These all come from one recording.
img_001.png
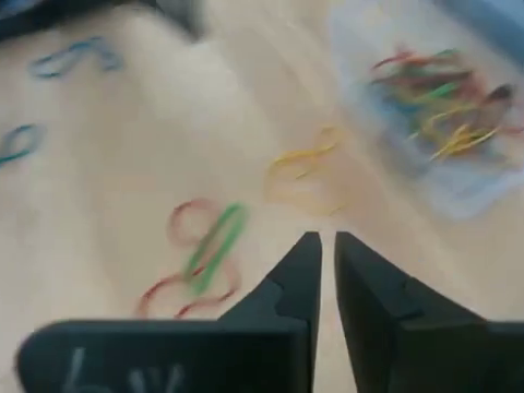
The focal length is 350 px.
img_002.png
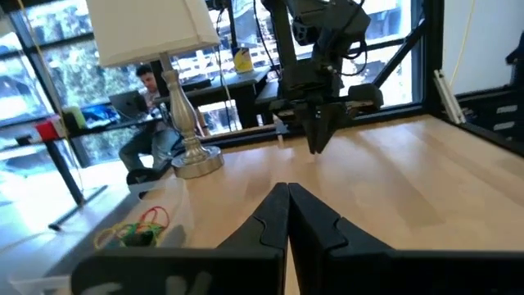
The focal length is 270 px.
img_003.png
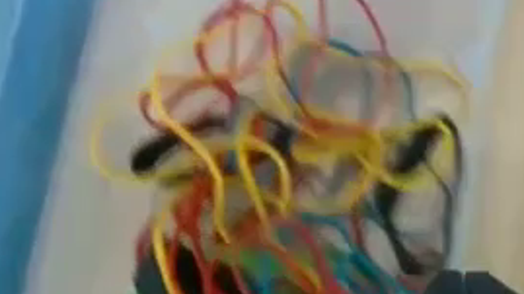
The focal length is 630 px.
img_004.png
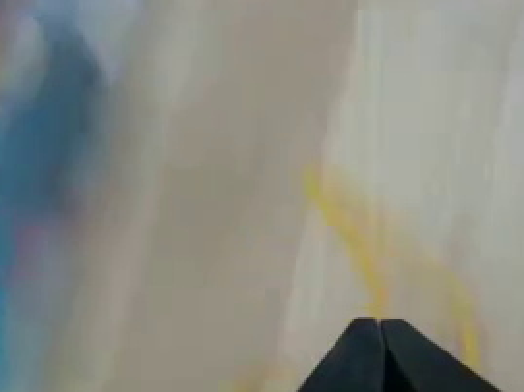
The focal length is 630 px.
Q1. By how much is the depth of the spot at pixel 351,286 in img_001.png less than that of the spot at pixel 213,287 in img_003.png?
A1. 125 millimeters

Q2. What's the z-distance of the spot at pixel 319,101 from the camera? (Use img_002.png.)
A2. Approximately 441 millimeters

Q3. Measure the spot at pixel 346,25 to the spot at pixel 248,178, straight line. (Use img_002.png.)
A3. Approximately 332 millimeters

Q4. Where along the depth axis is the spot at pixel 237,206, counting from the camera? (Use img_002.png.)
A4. Approximately 460 millimeters

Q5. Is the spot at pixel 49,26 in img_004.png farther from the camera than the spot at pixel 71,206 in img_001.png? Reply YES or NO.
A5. NO

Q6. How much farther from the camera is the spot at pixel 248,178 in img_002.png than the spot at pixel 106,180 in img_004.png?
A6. 361 millimeters

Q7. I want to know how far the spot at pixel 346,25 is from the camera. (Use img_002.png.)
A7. Approximately 396 millimeters

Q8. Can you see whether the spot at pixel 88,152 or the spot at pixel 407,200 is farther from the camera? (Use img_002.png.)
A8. The spot at pixel 88,152

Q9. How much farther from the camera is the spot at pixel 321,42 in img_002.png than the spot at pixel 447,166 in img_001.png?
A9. 167 millimeters

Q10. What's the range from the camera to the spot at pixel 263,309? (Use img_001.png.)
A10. Approximately 62 millimeters

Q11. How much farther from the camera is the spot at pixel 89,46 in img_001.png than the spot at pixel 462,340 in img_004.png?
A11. 308 millimeters

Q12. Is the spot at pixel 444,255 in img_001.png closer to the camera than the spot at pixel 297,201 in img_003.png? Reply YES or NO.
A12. NO

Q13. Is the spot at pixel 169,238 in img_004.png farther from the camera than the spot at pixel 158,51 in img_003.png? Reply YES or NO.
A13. NO

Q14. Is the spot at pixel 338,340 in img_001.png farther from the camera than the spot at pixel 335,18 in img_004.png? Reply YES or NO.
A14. YES

